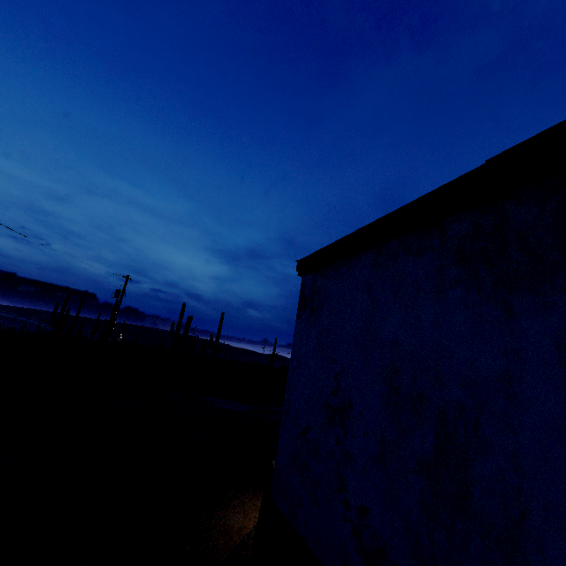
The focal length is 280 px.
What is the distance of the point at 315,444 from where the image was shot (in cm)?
325

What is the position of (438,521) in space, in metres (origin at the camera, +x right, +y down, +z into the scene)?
(1.02, 1.57, 1.86)

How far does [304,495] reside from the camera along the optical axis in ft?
10.5

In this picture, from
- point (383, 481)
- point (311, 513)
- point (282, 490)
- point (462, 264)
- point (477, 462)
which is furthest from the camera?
point (282, 490)

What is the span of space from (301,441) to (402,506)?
1.59 metres

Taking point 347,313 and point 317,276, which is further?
point 317,276

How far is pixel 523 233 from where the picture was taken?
1.82 m

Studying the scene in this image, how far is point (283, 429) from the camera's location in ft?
13.1

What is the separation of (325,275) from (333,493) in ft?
8.12

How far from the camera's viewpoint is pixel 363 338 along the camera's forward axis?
2955 mm

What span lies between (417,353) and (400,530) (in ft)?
4.22

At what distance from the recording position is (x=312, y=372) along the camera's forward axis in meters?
3.66

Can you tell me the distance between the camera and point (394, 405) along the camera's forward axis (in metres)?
2.39

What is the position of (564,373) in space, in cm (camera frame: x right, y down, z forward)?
(148, 47, 148)

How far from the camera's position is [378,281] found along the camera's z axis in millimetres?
2945

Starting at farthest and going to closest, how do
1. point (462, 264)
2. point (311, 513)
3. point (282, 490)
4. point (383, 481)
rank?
point (282, 490)
point (311, 513)
point (383, 481)
point (462, 264)

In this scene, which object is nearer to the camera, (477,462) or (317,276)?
(477,462)

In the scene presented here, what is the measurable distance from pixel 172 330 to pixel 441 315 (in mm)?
30254

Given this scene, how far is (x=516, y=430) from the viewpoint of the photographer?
1.61 m

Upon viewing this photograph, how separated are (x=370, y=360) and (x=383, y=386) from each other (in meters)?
0.29

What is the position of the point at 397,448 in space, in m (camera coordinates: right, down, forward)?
(0.92, 1.33, 2.27)

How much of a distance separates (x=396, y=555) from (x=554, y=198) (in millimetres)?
2651
